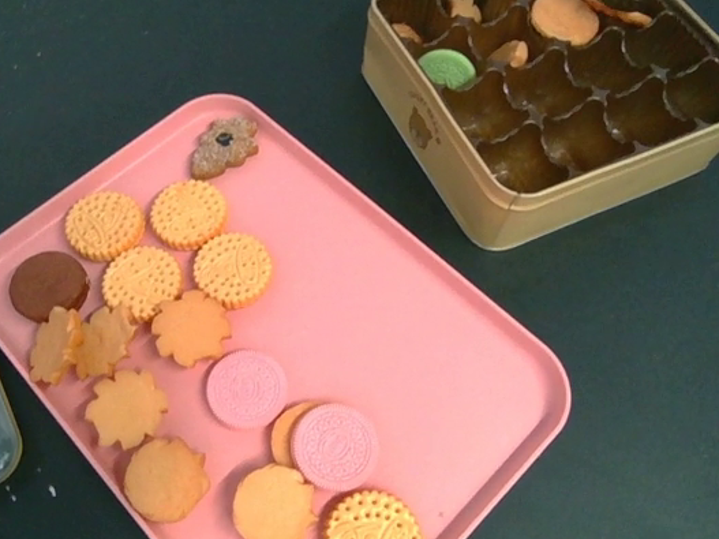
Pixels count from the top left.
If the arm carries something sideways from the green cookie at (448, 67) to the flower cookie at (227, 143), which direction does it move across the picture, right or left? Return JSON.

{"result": "left"}

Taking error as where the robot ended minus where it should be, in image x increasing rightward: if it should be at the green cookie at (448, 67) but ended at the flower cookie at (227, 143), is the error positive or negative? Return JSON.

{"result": "negative"}

